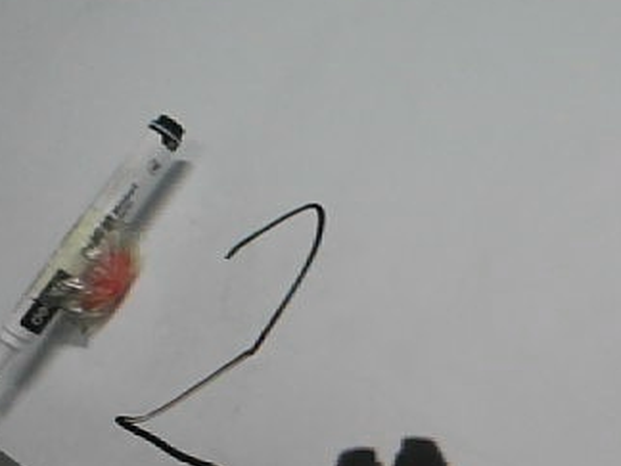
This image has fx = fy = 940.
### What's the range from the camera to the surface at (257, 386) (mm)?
Approx. 346 millimeters

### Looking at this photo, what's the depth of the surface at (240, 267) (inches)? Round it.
Approx. 15 inches

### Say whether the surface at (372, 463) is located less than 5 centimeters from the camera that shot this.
No

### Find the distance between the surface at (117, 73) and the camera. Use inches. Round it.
Approx. 20 inches

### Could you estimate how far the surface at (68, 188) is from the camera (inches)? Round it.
Approx. 19 inches

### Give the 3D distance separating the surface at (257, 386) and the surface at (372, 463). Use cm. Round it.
Approx. 24 centimeters

